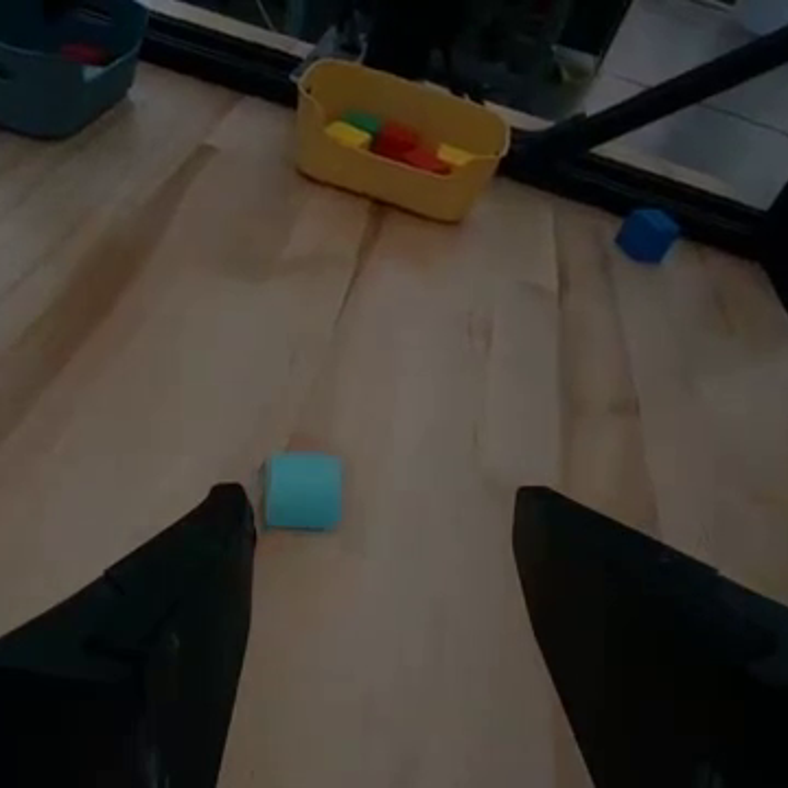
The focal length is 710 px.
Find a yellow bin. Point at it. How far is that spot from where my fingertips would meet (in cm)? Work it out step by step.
Where the fingertips would meet: at (395, 525), depth ≈ 11.0 cm
Yellow bin: at (340, 86), depth ≈ 54.3 cm
Forward = object depth − fingertip depth = 54.3 − 11.0 = 43.3 cm
Right of the fingertips ≈ -0.2 cm
Down from the fingertips ≈ -26.1 cm
Straight-line distance = √(forward² + right² + down²) = √(43.3² + (-0.2)² + (-26.1)²) = 50.6 cm
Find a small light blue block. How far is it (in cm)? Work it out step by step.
Location: (303, 471)
Edge pixels: (265, 492), (340, 492)
Size in pixels = 340 − 265 = 75 px
Actual size ≈ 3.0 cm
Distance = focal length × actual size / size in pixels = 710 × 3.0 / 75 = 28.4 cm
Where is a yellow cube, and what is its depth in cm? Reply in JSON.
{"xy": [351, 134], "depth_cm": 52.4}
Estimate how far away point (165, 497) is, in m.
0.288
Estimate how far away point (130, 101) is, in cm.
54.4
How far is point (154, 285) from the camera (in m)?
0.387
